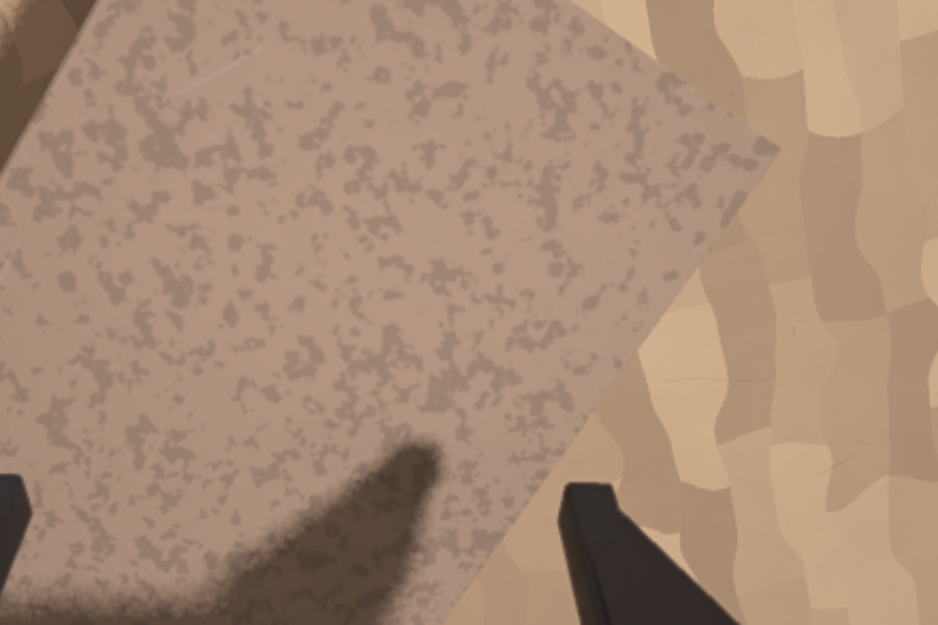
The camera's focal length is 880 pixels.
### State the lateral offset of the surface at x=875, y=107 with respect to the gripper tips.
Approximately 15.6 cm to the right.

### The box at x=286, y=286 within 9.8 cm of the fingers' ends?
Yes

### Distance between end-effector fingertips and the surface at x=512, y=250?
The fingertips are 6.0 cm from the surface at x=512, y=250.

